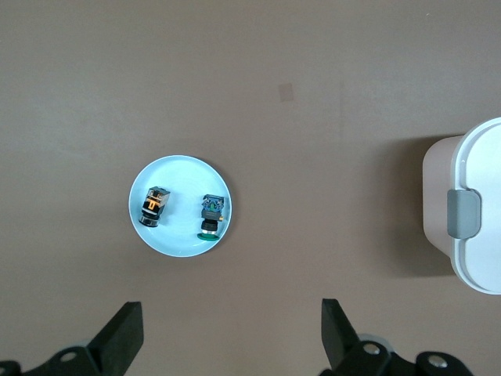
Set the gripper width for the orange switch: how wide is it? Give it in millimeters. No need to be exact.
roughly 33 millimetres
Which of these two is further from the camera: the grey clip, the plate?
the plate
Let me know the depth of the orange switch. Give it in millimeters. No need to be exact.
roughly 521 millimetres
